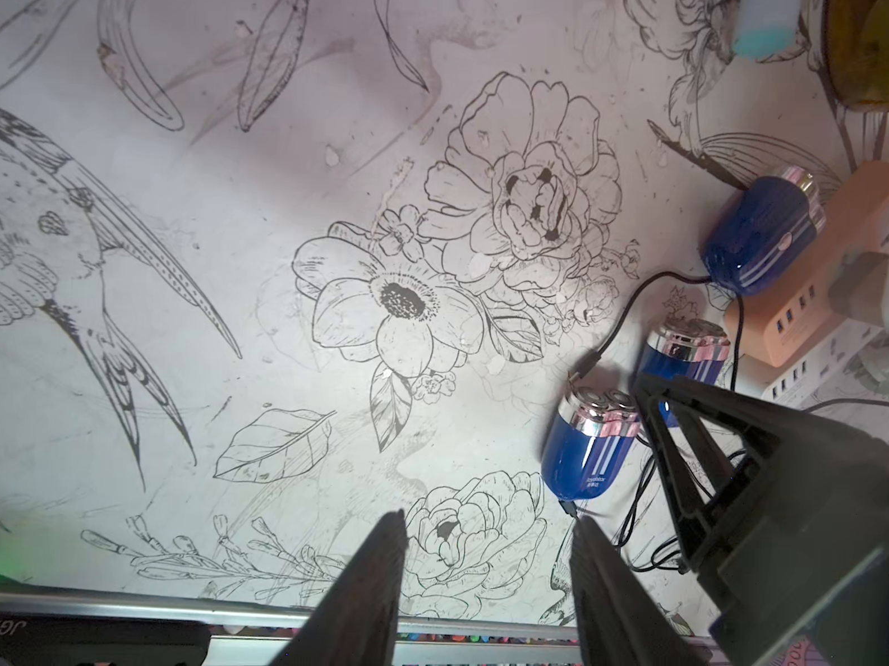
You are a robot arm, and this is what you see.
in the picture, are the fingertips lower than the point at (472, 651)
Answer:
No.
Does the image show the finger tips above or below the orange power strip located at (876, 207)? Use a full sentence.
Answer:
The finger tips appear below the orange power strip located at (876, 207) in the image.
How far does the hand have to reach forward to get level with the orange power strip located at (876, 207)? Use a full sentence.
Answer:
The orange power strip located at (876, 207) lies ahead of the gripper tips, along the gripper axis, by 20cm.
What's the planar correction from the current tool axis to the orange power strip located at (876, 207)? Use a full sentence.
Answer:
Aligning the claw with the orange power strip located at (876, 207) in the gripper's own frame takes 27cm to the right and 4cm up.
